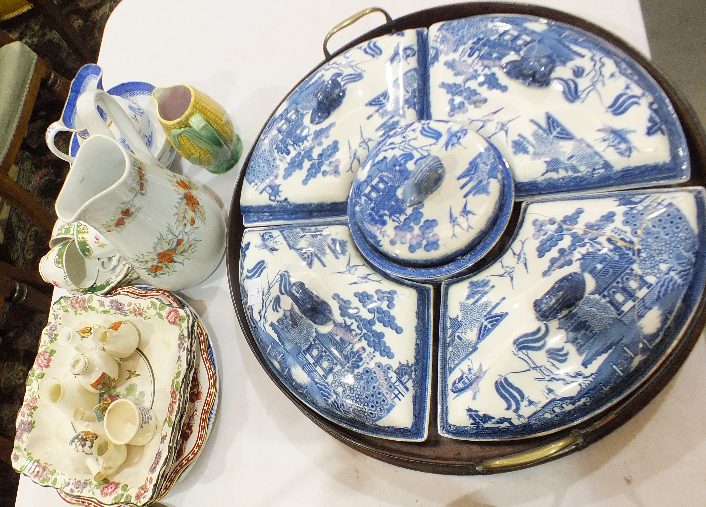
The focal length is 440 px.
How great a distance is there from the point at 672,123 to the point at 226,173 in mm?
820

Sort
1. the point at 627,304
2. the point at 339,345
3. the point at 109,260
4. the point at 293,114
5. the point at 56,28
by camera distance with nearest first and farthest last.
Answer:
the point at 627,304, the point at 339,345, the point at 293,114, the point at 109,260, the point at 56,28

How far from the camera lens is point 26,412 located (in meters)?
0.87

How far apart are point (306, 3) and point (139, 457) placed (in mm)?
1067

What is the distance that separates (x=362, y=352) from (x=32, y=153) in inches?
93.2

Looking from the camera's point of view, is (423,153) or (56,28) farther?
(56,28)

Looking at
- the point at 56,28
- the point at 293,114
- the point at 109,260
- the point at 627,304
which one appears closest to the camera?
the point at 627,304

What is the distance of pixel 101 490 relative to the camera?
0.78 m

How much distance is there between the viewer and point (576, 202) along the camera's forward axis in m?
0.60

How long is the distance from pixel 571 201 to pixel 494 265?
0.45 ft

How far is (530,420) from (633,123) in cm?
42

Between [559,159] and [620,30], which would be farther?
[620,30]

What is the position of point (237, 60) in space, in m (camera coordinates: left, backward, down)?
(0.29, -1.10, -0.48)

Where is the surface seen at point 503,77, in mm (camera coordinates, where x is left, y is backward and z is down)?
(-225, -655, -263)

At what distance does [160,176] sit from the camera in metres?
0.75

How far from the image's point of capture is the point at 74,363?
801 mm

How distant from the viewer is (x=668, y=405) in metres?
0.63

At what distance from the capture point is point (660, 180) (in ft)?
1.94

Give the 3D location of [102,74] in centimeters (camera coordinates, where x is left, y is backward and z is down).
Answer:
(63, -109, -45)

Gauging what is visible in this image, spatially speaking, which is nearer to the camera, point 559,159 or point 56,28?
point 559,159

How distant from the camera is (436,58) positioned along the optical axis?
0.71 m

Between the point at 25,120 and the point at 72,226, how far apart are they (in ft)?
3.16

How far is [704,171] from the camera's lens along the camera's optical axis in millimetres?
596
